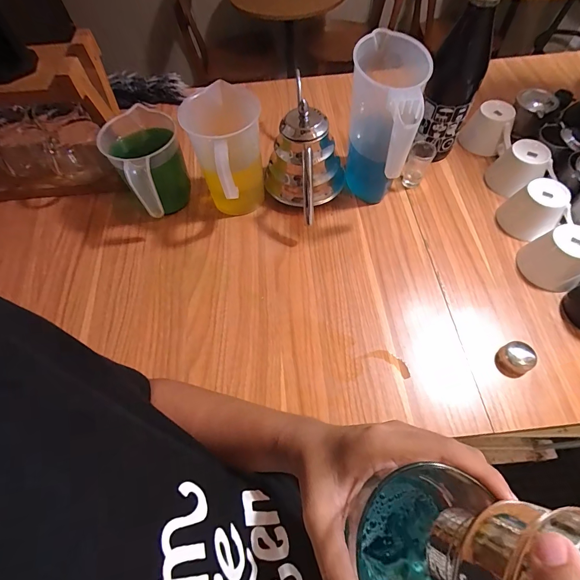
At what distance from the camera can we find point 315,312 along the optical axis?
1.652 ft

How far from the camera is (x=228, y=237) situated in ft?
1.938

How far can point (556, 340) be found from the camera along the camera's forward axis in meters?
0.477

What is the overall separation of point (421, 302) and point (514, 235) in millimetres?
210

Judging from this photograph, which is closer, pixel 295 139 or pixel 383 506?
pixel 383 506

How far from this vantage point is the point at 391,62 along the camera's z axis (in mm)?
529

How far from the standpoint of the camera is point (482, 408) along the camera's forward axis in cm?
43.1

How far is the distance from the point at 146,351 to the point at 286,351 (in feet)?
0.664

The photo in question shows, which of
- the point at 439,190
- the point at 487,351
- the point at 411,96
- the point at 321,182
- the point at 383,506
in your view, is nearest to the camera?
the point at 383,506

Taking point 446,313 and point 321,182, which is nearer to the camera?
point 446,313

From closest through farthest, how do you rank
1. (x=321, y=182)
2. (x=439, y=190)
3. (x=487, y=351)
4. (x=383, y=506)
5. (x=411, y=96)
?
(x=383, y=506) < (x=411, y=96) < (x=487, y=351) < (x=321, y=182) < (x=439, y=190)

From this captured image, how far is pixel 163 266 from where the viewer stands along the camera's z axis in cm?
56.5

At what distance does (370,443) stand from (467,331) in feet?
1.113

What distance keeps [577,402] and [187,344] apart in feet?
1.707

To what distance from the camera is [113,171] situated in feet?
2.071

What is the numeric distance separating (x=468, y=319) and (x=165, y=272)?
0.474 m

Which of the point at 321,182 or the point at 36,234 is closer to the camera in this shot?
the point at 321,182

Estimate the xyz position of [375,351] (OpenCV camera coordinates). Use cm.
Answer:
(11.8, 8.5, 47.3)

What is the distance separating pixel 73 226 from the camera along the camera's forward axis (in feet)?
2.077

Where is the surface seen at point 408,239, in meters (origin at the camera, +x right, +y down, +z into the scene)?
(0.196, -0.084, 0.565)

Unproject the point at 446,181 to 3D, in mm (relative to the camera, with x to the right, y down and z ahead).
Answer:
(288, -199, 627)

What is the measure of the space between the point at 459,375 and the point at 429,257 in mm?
190

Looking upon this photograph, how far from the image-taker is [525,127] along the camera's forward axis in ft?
2.209
